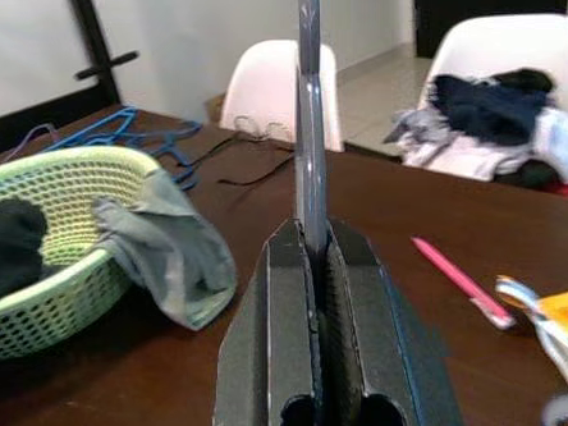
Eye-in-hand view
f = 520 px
1. Is the green basket at (42, 314) neither left of the centre nor in the exact middle of the photo?
(A) no
(B) yes
A
2. Bucketing x into two bins where bin 0 is the right half, which does the green basket at (42, 314) fall in, column 0 or column 1?
(A) column 1
(B) column 0
A
